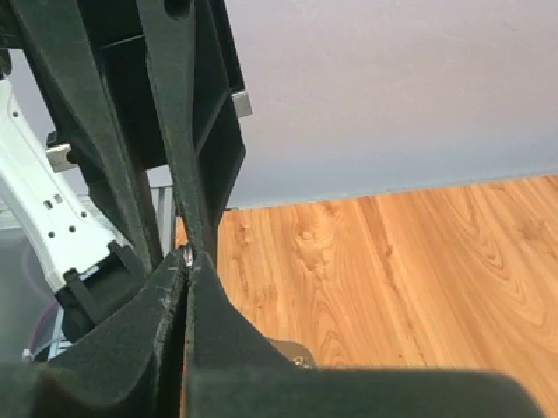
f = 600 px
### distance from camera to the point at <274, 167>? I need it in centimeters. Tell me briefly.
85.9 cm.

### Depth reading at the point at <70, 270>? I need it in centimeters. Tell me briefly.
50.1 cm.

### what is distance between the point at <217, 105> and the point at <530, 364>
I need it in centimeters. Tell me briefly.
Estimated: 52.8 cm.

